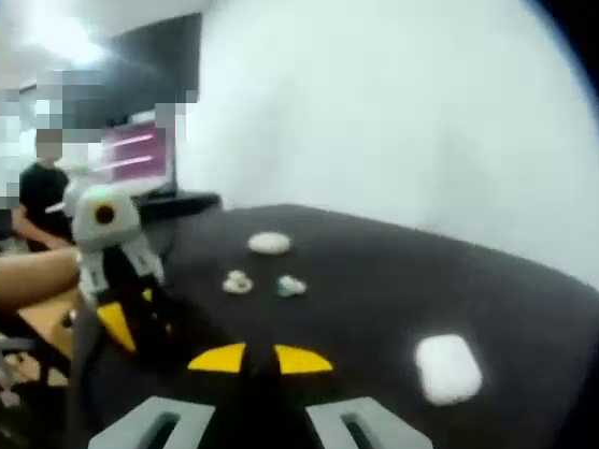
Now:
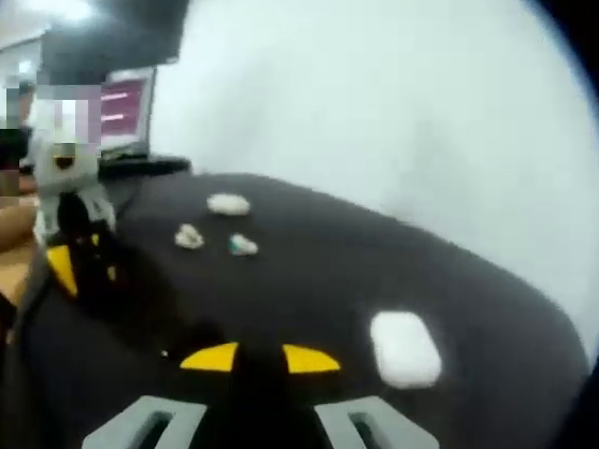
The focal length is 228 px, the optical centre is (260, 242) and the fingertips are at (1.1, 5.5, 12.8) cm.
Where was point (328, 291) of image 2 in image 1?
[377, 322]
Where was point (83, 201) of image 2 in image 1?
[128, 255]
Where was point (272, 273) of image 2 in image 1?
[321, 309]
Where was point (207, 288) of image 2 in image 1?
[262, 333]
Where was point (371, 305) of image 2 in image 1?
[418, 330]
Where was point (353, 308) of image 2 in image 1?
[401, 335]
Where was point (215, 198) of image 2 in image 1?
[257, 237]
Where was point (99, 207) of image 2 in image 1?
[144, 260]
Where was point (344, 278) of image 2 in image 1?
[391, 306]
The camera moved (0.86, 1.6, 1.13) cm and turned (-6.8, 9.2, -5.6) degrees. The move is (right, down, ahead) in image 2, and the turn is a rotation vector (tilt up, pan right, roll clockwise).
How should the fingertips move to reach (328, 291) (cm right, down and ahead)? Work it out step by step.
Same point in image 1: (377, 322)
Lens distortion: too large to triangulate
Depth by eye ≈ 18.9 cm
Right of the camera ≈ 5.9 cm
Down from the camera ≈ 4.3 cm
From the fingertips = (right, down, depth) − fingertips = (5.9, 4.3, 18.9) − (1.1, 5.5, 12.8) = (4.8, -1.2, 6.1) cm
Between the fingers? no
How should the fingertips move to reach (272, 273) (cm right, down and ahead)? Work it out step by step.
Same point in image 1: (321, 309)
Lens distortion: too large to triangulate
Depth by eye ≈ 20.8 cm
Right of the camera = (x − centre x) × depth / focal length = (272 − 260) × 20.8 / 228 = 1.1 cm
Down from the camera = (y − centre y) × depth / focal length = (273 − 242) × 20.8 / 228 = 2.8 cm
From the fingertips = (right, down, depth) − fingertips = (1.1, 2.8, 20.8) − (1.1, 5.5, 12.8) = (0.0, -2.7, 8.0) cm
Between the fingers? no
